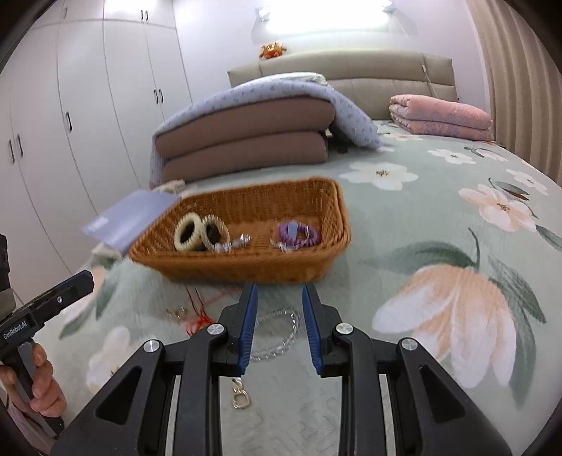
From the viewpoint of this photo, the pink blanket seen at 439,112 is 0.776 m away.
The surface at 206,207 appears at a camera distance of 0.383 m.
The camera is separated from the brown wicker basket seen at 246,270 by 0.220 m.
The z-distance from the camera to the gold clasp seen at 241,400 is 0.138 m.
